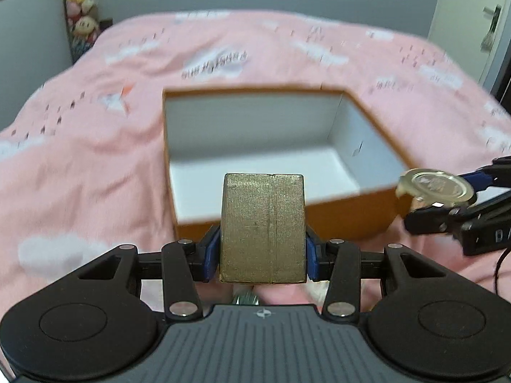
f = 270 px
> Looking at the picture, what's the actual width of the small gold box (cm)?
4.0
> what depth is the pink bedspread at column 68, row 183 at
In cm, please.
25.0
